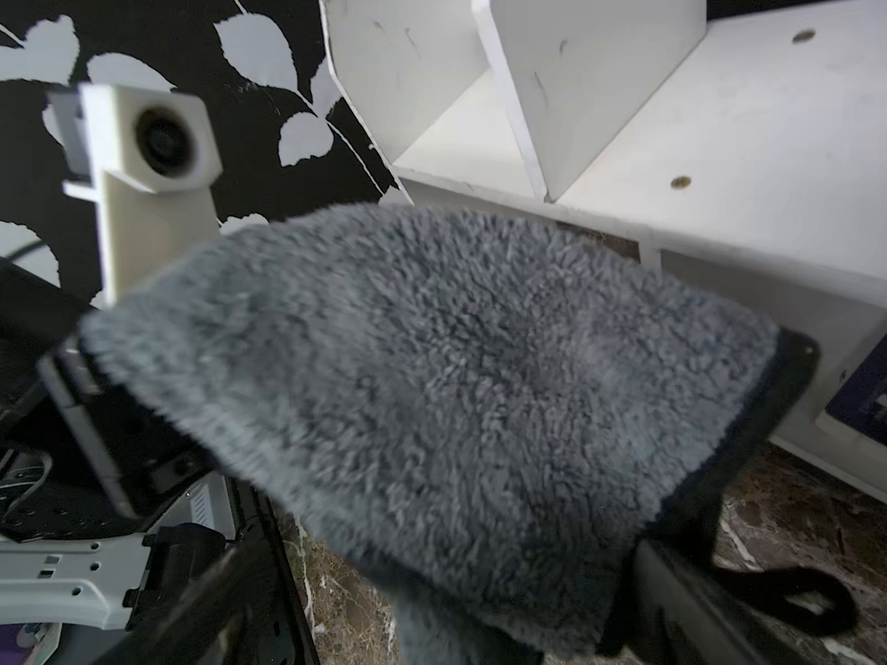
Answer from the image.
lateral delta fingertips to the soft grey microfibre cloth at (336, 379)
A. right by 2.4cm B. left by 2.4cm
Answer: B
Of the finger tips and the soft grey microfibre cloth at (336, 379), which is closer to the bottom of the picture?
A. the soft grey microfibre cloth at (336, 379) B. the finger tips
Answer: B
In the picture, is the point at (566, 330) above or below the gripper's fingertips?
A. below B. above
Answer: B
